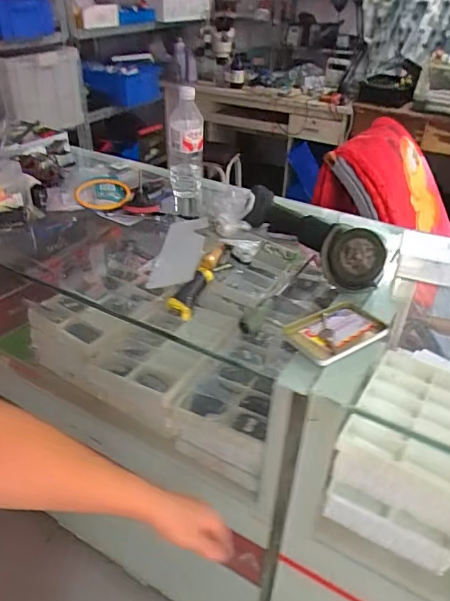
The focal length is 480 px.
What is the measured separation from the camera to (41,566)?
1164mm

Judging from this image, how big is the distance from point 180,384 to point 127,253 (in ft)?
1.83

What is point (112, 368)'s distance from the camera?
829mm

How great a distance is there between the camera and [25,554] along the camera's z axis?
3.845ft

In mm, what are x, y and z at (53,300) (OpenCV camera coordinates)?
(-331, 1, 924)

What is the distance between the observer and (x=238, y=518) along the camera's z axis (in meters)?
0.81

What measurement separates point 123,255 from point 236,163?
1.44m

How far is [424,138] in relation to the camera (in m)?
2.24

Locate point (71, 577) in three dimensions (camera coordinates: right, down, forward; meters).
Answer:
(-0.372, 0.670, 1.157)

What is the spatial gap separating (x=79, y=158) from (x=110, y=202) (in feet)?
1.10

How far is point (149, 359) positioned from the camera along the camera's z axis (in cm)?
84.2

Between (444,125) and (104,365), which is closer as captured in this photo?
(104,365)

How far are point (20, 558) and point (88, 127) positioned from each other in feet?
5.71

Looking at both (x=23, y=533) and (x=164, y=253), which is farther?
(x=23, y=533)

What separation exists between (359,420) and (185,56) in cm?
242.0

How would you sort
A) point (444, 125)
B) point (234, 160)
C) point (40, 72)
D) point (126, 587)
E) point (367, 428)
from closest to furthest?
point (367, 428) → point (126, 587) → point (40, 72) → point (444, 125) → point (234, 160)

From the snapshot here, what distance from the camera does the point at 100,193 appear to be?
1.00 m

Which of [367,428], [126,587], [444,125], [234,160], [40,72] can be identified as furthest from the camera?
[234,160]

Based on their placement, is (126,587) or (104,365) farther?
(126,587)

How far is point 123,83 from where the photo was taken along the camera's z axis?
2.49 metres

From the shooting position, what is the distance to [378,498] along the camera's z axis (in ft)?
2.18

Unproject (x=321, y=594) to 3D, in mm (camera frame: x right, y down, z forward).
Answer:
(159, 485, 789)

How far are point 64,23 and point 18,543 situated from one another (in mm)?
1938
